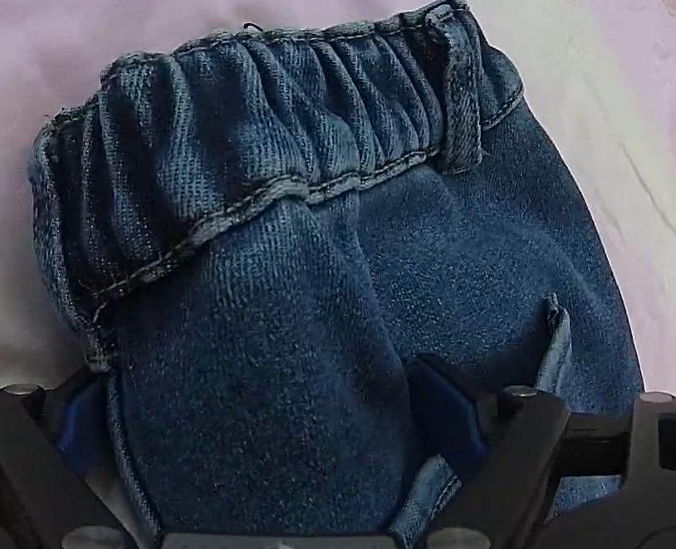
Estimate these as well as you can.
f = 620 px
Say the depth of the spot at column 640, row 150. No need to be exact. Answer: 45 cm
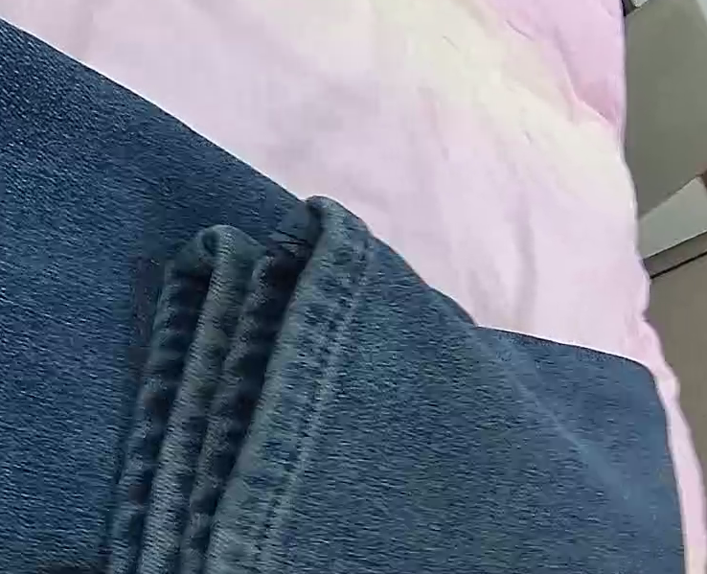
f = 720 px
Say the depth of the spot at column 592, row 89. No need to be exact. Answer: 83 cm
